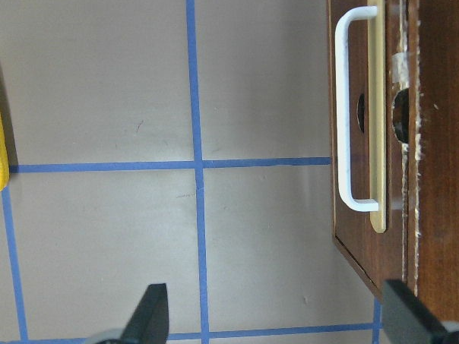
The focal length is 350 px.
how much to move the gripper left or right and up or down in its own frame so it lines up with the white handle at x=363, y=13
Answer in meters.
0.079 to the right, 0.161 up
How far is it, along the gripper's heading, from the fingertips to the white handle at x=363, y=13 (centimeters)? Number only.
13.6
